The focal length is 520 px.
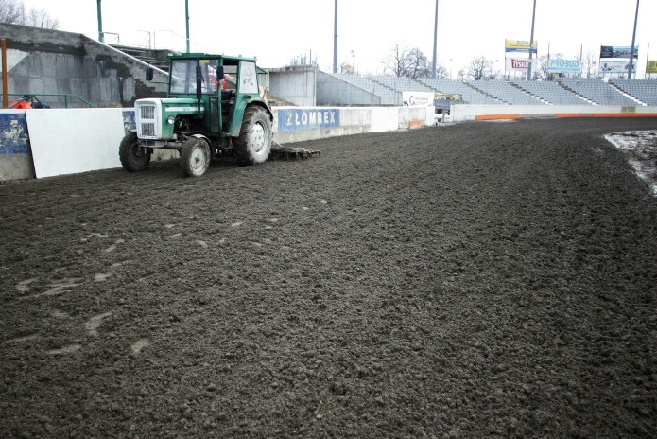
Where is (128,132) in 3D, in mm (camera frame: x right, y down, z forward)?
(-4803, -2071, 12267)

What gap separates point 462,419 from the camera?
120 inches

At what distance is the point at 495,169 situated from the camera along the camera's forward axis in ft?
41.7

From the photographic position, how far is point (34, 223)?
698 cm

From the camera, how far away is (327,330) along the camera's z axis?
4093 millimetres

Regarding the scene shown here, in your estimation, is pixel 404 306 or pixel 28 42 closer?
pixel 404 306

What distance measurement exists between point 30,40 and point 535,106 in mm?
43720

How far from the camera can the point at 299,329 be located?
4.09m

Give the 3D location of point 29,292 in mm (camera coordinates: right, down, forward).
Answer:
(-2781, 681, 4685)

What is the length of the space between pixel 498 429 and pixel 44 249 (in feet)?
17.3

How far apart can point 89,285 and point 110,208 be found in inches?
130

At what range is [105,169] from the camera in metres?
12.0

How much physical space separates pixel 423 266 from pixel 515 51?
7894 cm

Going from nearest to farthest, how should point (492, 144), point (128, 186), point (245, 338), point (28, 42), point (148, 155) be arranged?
point (245, 338) → point (128, 186) → point (148, 155) → point (492, 144) → point (28, 42)

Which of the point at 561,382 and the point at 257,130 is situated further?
the point at 257,130

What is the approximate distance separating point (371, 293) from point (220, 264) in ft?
5.59

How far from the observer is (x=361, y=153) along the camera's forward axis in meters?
15.5

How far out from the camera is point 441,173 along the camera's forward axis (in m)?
12.0

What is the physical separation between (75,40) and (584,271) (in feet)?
88.5

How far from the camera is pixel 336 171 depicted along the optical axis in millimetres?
11962

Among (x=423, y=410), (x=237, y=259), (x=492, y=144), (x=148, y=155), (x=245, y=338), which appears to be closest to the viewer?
(x=423, y=410)

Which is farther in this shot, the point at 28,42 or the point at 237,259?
the point at 28,42

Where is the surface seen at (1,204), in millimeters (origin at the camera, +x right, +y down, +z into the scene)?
(-5283, -238, 8142)
